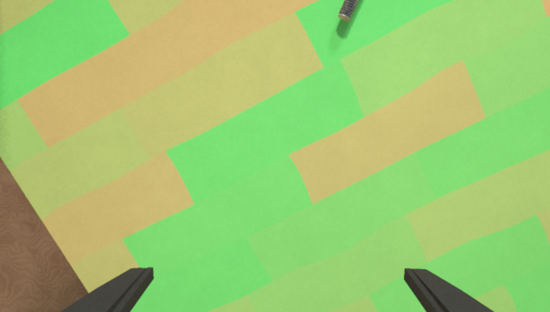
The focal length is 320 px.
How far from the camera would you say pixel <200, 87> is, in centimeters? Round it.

~21 cm.

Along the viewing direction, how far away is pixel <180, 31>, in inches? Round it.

~8 in.

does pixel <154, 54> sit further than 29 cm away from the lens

No.

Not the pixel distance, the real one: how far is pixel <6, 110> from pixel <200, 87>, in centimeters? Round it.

~13 cm.

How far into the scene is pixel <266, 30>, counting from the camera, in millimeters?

~201 mm.

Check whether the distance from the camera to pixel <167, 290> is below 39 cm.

Yes.

